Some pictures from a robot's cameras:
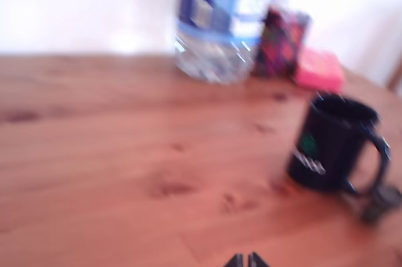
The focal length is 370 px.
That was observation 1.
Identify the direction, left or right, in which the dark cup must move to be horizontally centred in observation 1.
left
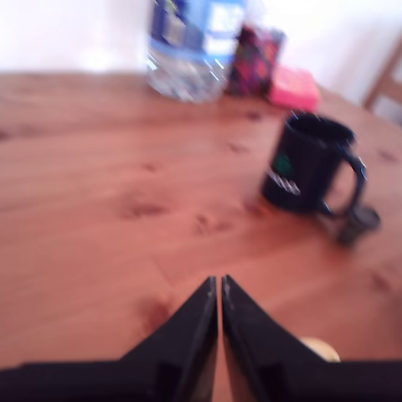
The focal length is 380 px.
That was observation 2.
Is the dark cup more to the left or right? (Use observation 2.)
right
